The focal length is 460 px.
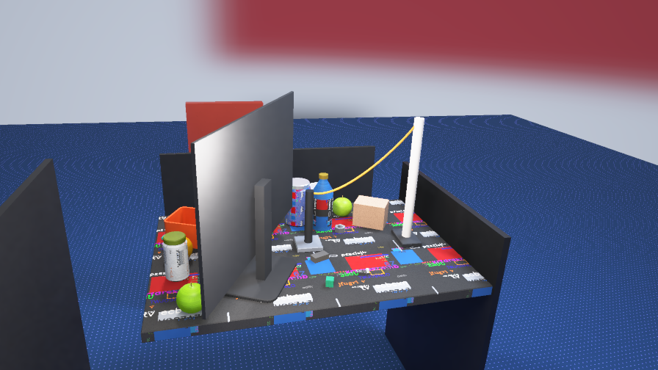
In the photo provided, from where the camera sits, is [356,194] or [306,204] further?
[356,194]

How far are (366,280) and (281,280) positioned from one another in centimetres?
23.4

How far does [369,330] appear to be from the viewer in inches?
82.86

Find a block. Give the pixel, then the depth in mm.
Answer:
(319, 256), 1349 mm

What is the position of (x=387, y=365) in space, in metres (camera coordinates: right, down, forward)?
(0.241, 0.748, 1.899)

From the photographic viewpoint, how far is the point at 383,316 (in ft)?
7.254

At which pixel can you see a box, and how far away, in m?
(370,212), 1.556 m

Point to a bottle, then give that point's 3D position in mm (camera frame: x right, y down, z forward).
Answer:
(322, 205), at (-20, 66, 1506)

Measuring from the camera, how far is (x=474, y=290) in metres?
1.258

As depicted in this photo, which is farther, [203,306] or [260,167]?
[260,167]

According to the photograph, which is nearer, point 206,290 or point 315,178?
point 206,290

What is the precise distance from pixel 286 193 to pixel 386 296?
1.476 ft

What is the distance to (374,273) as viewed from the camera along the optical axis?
130.6 cm

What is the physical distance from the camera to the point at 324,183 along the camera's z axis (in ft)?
4.917

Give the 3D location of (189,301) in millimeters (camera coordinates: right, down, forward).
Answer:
(-323, 270, 1069)

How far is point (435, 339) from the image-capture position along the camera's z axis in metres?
1.618

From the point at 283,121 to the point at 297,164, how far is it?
73.2 cm

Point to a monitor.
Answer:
[244, 204]

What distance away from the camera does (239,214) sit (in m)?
1.071

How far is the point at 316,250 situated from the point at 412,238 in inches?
12.63

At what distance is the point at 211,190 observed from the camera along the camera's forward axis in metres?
0.911
